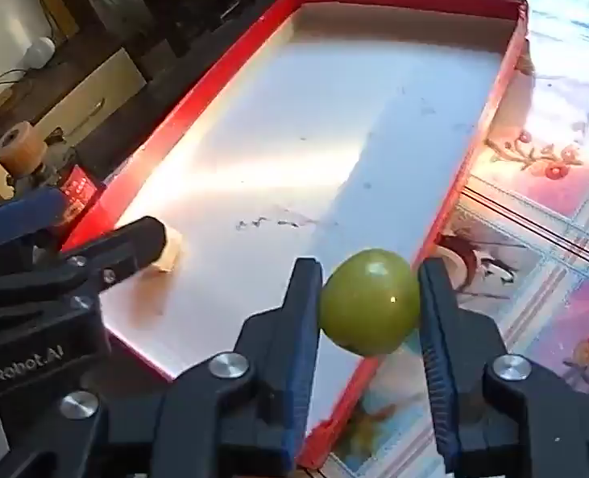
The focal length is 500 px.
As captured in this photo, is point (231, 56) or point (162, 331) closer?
point (162, 331)

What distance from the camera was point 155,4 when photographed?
156.2cm

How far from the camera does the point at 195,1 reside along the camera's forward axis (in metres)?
1.444

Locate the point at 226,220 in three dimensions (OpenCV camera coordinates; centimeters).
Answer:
(-3.9, -1.0, 28.6)

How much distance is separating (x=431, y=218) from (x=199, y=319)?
0.130 metres

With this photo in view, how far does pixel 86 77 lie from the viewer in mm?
1486

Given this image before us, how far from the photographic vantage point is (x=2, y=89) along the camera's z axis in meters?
1.668

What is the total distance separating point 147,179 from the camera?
315 mm

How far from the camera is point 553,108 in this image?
25.0 centimetres

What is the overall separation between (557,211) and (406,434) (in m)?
0.128

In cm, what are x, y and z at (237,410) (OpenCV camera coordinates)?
(-1.0, 2.9, 7.9)

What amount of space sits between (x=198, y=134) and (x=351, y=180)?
12.7 centimetres

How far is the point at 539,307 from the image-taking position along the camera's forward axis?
0.198 meters

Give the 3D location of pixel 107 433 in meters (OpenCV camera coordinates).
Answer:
(-0.031, 0.033, 0.074)

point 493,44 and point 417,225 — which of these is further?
point 493,44

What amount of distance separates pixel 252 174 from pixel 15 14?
1898 millimetres

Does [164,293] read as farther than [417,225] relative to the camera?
Yes

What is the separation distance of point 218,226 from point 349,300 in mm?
188

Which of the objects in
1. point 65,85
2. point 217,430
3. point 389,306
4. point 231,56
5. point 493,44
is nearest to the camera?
point 217,430

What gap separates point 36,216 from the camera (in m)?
0.188

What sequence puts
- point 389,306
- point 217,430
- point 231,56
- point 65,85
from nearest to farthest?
point 217,430
point 389,306
point 231,56
point 65,85

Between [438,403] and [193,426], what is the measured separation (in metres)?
0.041

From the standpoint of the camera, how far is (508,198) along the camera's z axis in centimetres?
23.2
